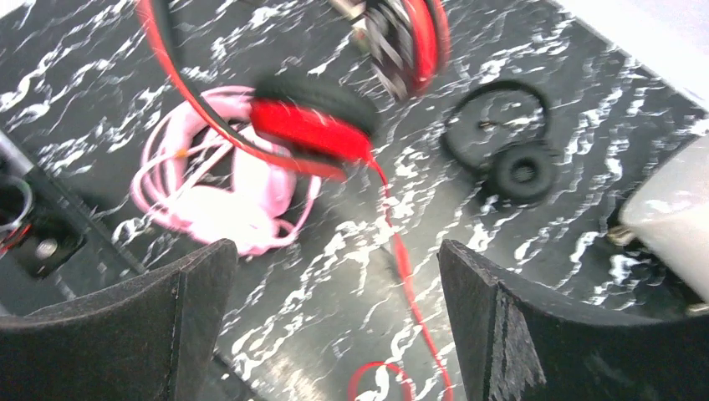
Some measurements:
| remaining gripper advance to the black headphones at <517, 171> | 21.9 cm. |
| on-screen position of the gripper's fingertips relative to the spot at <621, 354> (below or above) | Above. |
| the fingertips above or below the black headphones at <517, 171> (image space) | Below. |
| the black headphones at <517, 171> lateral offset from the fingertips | Right 20.3 cm. |
